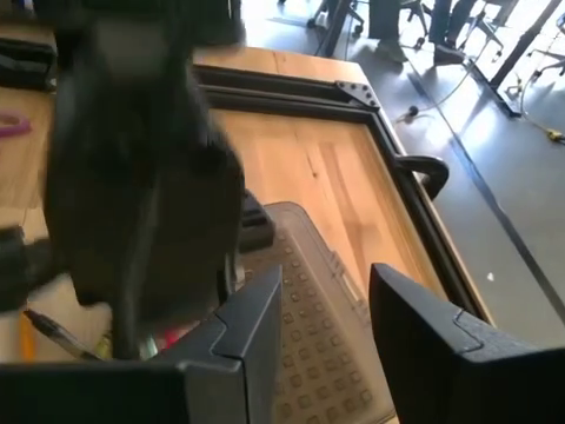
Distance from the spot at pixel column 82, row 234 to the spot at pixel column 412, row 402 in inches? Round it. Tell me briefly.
~4 in
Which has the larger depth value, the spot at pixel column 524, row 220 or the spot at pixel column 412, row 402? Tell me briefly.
the spot at pixel column 524, row 220
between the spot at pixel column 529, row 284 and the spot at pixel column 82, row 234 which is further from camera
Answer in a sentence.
The spot at pixel column 529, row 284 is further.
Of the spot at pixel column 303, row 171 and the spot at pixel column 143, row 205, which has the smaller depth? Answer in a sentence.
The spot at pixel column 143, row 205 sits closer.
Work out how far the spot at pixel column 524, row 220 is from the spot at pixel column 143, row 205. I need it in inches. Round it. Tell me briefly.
Best guess: 86 in.
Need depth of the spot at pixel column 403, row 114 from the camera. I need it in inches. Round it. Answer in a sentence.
The camera is 89 in from the spot at pixel column 403, row 114.
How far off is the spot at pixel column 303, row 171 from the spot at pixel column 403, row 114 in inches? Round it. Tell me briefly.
Estimated: 78 in.
